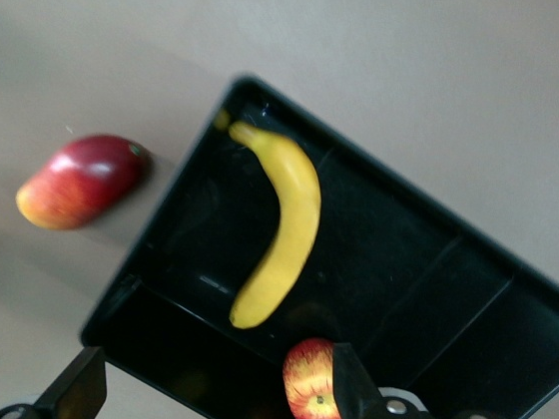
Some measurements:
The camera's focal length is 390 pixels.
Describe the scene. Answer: A shiny black tray sits at an angle on a pale surface, with a yellow banana and a red-and-yellow apple in view over it. A red and yellow mango-like fruit lies on the surface to the left. Dark gripper fingers show along the bottom edge.
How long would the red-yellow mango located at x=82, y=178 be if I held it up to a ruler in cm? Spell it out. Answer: twelve centimetres
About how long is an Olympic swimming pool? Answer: 50 metres
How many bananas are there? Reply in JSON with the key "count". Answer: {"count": 1}
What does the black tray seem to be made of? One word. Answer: Plastic
